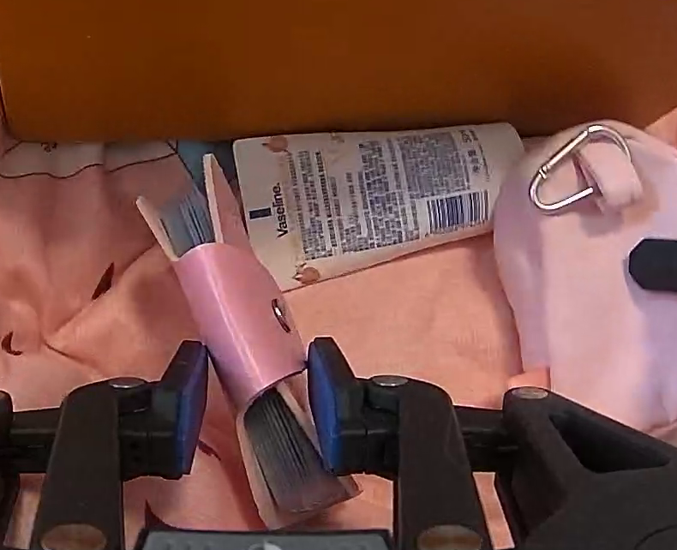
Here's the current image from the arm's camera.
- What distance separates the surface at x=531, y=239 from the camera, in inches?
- 9.1 in
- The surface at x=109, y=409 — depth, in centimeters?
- 9.1 cm
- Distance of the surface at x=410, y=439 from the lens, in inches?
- 3.5 in
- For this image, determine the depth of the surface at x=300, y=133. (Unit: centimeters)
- 23.8 cm
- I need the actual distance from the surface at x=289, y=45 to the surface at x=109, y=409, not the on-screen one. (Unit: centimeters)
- 12.5 cm
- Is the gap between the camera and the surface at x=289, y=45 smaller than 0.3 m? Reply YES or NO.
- YES
